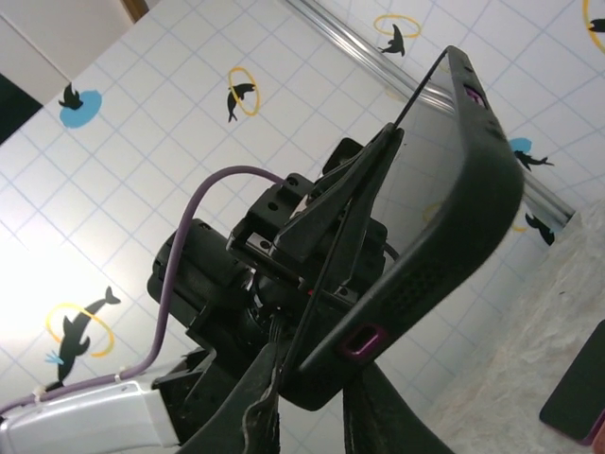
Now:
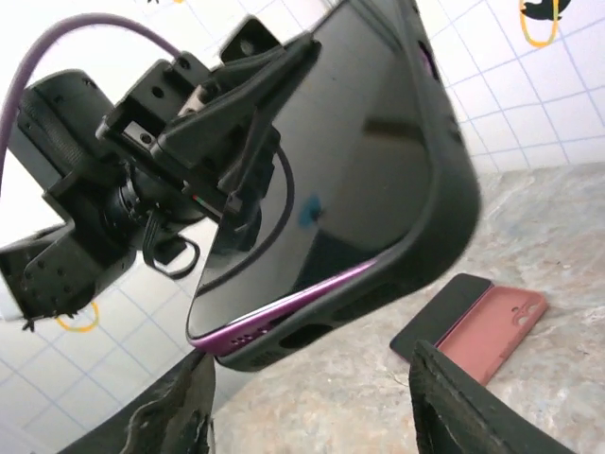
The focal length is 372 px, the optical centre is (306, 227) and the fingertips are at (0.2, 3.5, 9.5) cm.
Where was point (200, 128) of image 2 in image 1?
[307, 222]
